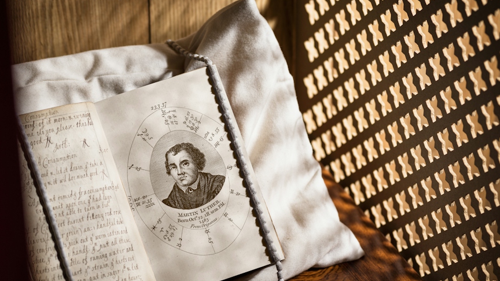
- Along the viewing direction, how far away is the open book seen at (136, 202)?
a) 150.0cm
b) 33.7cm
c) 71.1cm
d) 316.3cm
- c)
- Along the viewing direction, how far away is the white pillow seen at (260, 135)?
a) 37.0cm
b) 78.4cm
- b)
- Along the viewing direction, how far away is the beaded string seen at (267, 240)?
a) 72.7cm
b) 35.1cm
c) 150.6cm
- a)
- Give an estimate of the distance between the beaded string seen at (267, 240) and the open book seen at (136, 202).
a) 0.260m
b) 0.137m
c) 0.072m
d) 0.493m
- b)
